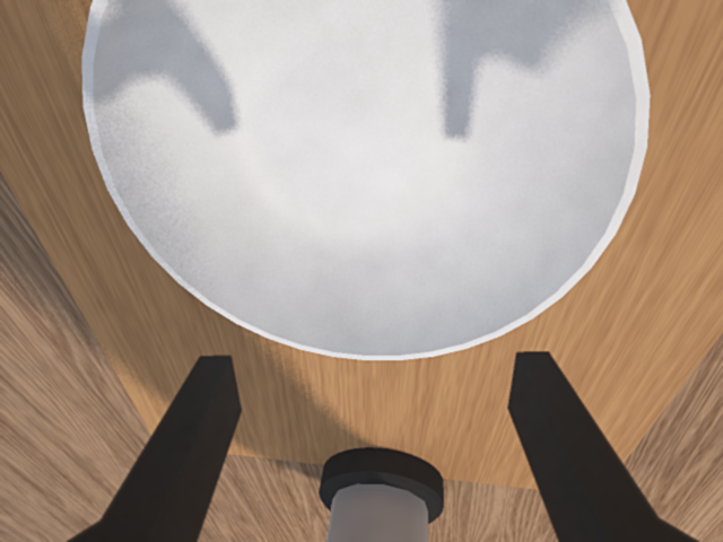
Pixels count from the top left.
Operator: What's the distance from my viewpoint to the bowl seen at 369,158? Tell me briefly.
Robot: Roughly 170 mm from the viewpoint.
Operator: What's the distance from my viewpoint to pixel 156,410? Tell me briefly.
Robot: Roughly 317 mm from the viewpoint.
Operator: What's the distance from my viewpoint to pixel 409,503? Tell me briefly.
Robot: Roughly 302 mm from the viewpoint.
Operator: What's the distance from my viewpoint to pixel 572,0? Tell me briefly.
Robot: Roughly 109 mm from the viewpoint.
